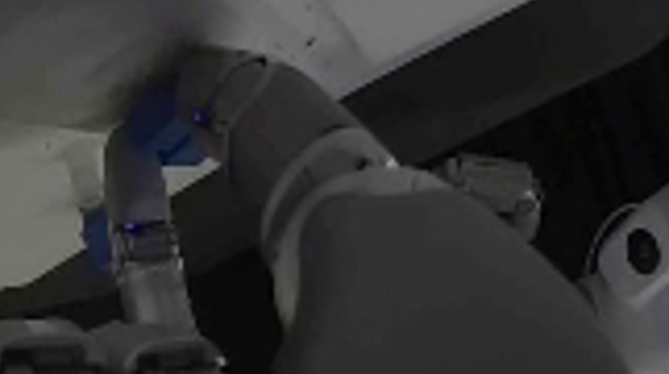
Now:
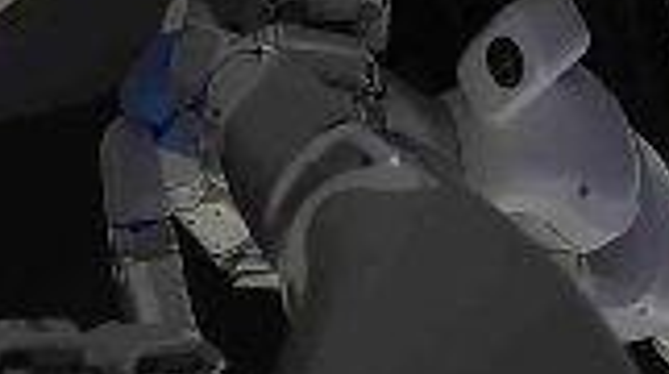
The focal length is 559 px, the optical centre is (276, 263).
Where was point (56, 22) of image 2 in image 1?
[193, 215]
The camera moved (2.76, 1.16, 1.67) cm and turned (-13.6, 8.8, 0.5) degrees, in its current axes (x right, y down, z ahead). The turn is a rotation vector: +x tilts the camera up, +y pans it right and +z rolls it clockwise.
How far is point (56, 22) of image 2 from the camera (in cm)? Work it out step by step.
Match in image 1: (193, 215)
Lens distortion: too large to triangulate
Depth ≈ 32.4 cm
